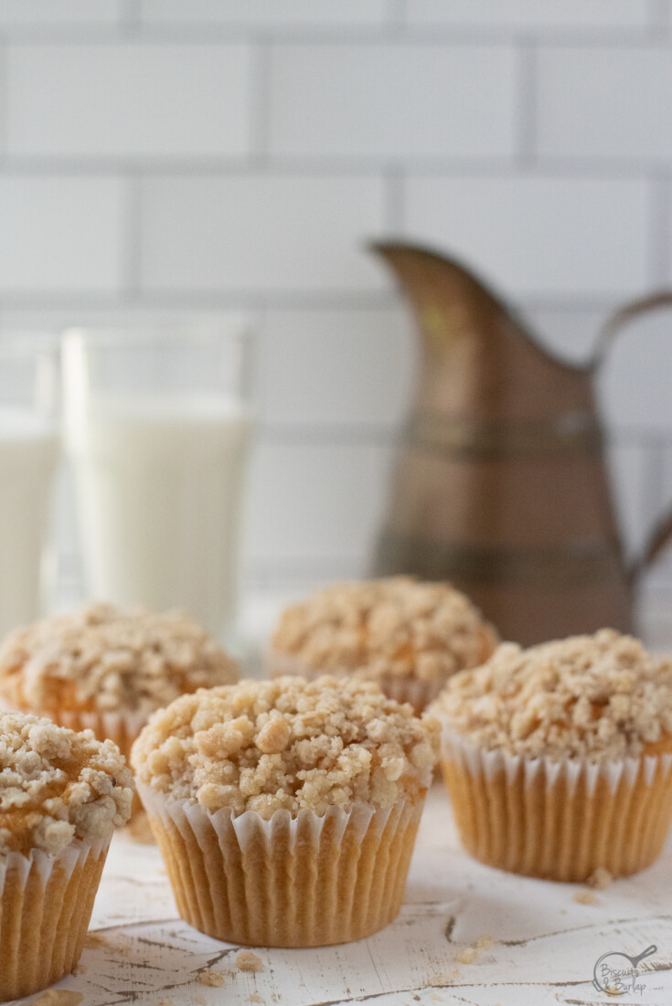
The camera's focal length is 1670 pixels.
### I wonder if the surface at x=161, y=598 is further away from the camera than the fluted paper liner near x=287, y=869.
yep

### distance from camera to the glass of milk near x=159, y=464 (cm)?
64.0 cm

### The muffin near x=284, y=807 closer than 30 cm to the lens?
nope

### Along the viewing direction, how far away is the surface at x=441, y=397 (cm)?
63.8 cm

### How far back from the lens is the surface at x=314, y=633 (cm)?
56.3 cm

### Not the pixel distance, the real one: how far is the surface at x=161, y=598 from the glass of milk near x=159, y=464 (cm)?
5.5 cm

